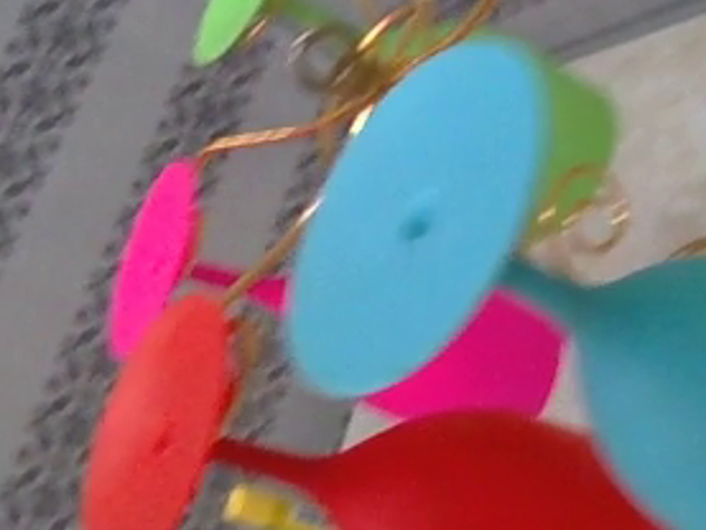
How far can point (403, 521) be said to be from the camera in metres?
0.285

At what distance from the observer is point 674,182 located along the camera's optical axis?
0.661m

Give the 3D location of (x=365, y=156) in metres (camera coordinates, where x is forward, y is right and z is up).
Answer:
(0.223, 0.003, 0.024)

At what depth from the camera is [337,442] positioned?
0.973 m

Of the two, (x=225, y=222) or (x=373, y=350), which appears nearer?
(x=373, y=350)

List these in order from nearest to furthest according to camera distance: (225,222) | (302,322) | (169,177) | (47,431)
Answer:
1. (302,322)
2. (169,177)
3. (47,431)
4. (225,222)

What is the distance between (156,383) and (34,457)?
60.5 cm

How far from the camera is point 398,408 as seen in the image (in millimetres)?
422

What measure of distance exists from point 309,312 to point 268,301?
193 millimetres

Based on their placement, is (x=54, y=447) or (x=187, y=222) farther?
(x=54, y=447)

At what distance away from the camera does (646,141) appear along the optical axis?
27.74 inches

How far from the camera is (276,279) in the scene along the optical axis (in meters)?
0.395

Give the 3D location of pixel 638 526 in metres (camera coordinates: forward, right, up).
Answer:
(0.304, 0.089, -0.082)

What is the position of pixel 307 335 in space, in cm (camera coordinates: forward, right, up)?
(20.6, -0.9, -1.4)

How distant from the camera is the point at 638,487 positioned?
0.238m

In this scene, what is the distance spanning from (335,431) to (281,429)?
0.183ft

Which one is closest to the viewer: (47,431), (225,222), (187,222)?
(187,222)

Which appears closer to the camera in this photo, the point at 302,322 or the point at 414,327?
the point at 414,327

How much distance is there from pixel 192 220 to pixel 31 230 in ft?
1.766

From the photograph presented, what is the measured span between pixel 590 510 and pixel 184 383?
0.414 ft

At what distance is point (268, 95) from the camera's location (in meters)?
0.966

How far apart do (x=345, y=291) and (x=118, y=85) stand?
738 millimetres

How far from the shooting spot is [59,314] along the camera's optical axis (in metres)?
0.858
